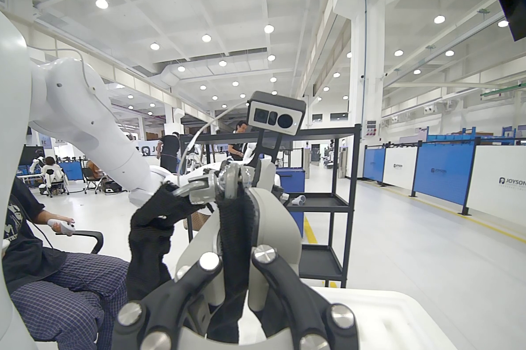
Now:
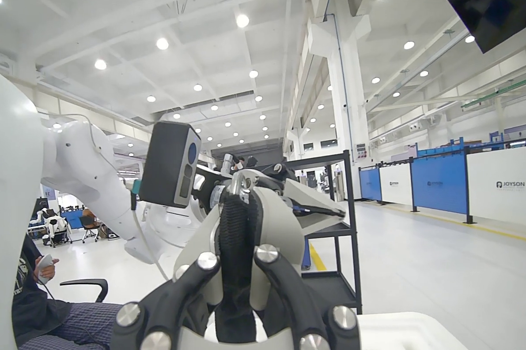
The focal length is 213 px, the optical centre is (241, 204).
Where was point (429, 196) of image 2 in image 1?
[430, 183]
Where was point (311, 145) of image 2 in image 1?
[320, 116]
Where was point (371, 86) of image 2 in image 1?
[393, 59]
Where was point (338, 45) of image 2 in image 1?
[365, 7]
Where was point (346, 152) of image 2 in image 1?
[358, 126]
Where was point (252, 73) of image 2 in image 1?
[268, 28]
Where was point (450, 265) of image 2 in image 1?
[438, 253]
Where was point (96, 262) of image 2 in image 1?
[93, 214]
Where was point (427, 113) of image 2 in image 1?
[445, 96]
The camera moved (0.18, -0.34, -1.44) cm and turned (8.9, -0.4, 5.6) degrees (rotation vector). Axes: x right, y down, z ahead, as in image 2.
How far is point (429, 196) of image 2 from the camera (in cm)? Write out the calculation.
Same point in image 1: (430, 183)
Lens distortion: too large to triangulate
Estimated depth ≈ 355.7 cm
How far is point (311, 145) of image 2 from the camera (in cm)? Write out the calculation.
Same point in image 1: (320, 116)
Lens distortion: small
With the camera's turn undone = (320, 116) rotated by (-8.9, 0.4, -5.6) degrees = (311, 146)
Shift in y = 146 - 145 = 1 px, too small to triangulate
Estimated depth ≈ 625.3 cm
